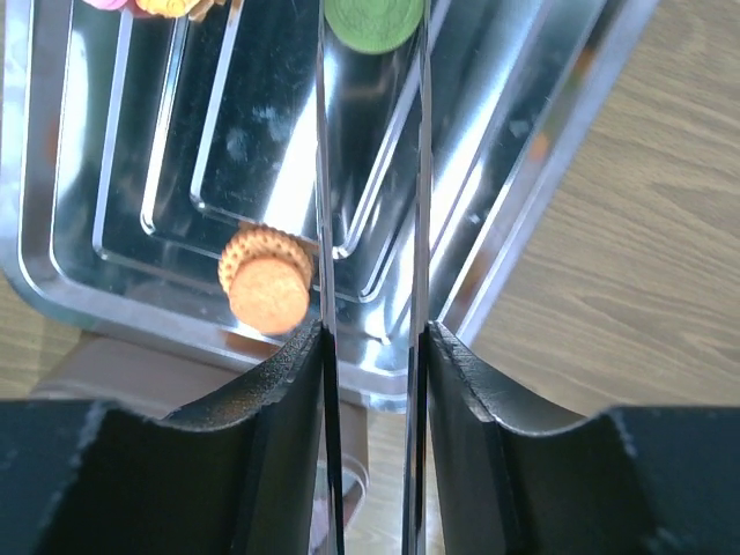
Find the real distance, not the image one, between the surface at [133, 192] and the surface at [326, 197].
10.1 centimeters
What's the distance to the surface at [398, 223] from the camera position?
24.9 centimeters
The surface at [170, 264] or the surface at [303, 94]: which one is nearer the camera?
The surface at [303, 94]
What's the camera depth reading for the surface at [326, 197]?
24.1 centimeters
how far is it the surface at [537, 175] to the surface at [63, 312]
27.2 centimeters
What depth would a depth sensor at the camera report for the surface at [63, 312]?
25.3 centimeters
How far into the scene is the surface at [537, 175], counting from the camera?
23.6 centimeters
